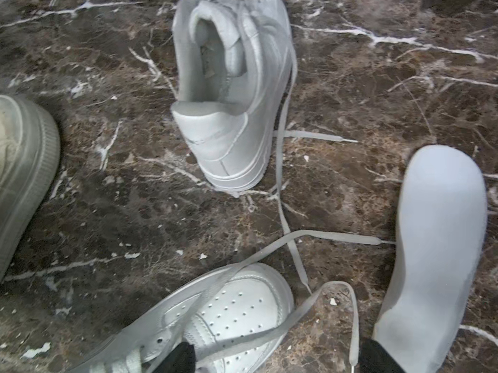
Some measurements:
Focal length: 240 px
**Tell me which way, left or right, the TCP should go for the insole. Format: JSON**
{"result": "right"}

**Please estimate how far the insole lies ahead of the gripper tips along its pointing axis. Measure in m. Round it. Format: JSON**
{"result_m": 0.12}

